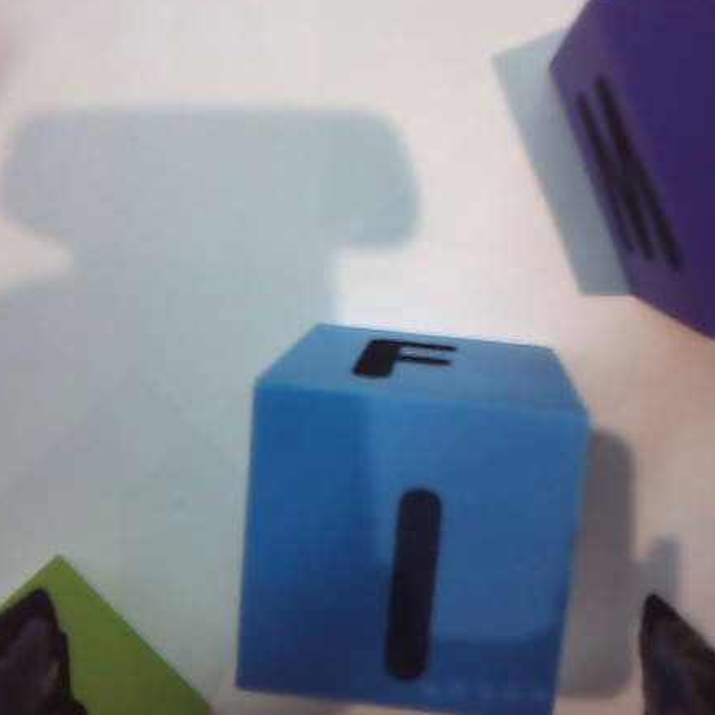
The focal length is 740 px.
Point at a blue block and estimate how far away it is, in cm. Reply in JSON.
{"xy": [419, 467], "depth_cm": 11.0}
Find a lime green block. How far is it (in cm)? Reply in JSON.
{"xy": [119, 678], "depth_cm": 16.0}
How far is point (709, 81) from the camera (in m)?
0.099
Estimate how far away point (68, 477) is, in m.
0.168
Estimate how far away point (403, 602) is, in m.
0.113
